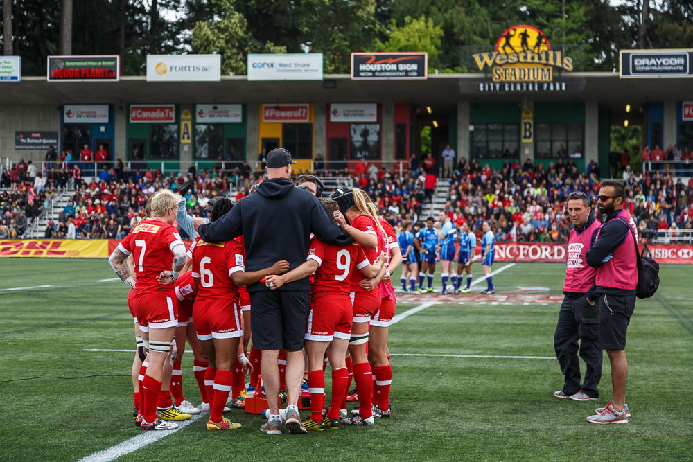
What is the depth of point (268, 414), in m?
5.934
